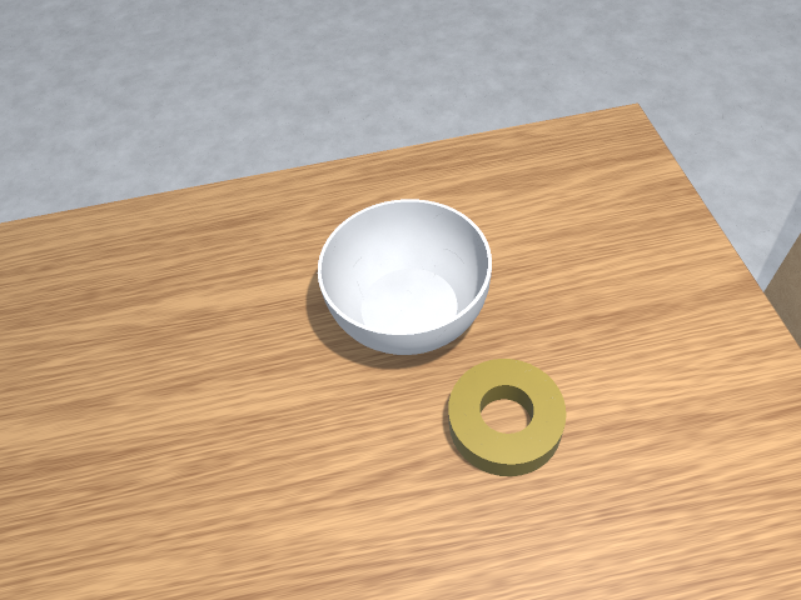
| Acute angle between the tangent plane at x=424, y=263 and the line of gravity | 47 deg |
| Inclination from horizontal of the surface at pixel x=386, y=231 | 73 deg |
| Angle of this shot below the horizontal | 54 deg |
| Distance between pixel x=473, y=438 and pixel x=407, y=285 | 5.2 inches |
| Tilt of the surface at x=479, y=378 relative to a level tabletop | 0 deg |
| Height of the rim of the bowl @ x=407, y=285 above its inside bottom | 1.9 inches |
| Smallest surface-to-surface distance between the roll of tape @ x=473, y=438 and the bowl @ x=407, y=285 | 0.8 inches |
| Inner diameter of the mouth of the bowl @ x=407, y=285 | 4.2 inches |
